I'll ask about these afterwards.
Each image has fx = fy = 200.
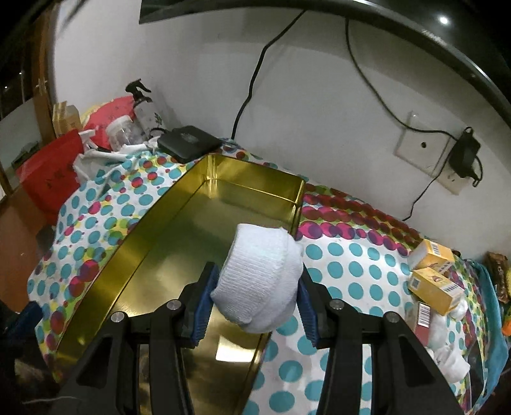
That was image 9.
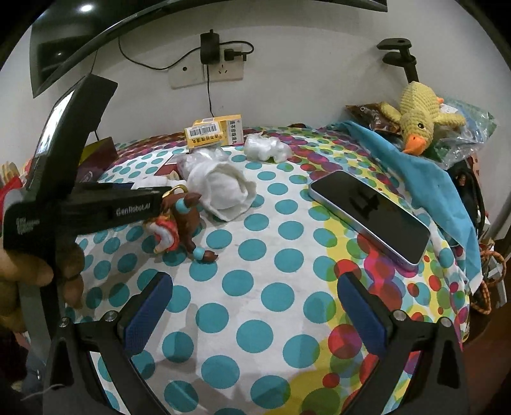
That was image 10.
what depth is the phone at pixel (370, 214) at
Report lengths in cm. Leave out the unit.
18.3
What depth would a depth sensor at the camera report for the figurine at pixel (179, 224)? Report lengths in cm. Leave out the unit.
15.9
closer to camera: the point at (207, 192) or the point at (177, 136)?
point at (207, 192)
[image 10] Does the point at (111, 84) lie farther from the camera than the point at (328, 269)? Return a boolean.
false
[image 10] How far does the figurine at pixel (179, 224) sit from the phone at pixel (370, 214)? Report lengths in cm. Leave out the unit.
18.9
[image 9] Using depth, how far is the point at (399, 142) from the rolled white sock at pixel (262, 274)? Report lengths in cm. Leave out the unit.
32.6
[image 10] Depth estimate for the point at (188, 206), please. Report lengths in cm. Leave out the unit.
14.9
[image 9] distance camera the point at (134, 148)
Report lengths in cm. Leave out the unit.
34.2
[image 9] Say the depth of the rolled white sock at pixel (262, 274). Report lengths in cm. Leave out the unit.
8.5
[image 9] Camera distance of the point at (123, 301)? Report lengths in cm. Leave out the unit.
16.2
